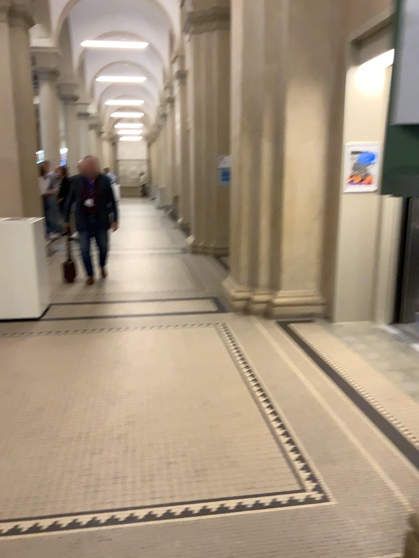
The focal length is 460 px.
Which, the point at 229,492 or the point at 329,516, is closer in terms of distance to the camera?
the point at 329,516

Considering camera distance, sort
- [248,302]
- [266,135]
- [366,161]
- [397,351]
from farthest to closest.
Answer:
[248,302] → [266,135] → [366,161] → [397,351]

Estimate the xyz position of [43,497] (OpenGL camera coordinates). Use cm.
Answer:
(-76, -101, -213)

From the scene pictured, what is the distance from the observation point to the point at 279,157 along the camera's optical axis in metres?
4.65

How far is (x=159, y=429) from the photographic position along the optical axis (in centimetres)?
269

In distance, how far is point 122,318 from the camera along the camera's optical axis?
15.4ft

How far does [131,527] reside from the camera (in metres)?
1.95

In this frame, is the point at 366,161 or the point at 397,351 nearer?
the point at 397,351

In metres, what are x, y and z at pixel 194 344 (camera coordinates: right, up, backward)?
(-0.14, -0.58, -4.02)

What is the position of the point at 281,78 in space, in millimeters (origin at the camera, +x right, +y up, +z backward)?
(689, 1929, -4500)

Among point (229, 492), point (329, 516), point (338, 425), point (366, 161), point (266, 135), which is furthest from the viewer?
point (266, 135)

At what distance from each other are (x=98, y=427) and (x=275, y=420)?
3.43ft

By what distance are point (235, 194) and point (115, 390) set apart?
8.46 ft

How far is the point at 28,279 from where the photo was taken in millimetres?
4516

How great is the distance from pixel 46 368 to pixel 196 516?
1.99 m

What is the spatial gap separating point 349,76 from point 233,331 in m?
2.59

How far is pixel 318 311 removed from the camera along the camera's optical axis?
189 inches

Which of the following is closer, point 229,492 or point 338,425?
point 229,492

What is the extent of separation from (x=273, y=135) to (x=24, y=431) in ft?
11.4

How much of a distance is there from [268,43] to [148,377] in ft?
10.9

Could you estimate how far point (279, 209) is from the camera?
15.6ft

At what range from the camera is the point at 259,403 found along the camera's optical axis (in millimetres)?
2998

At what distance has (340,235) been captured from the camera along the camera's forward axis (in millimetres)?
4504
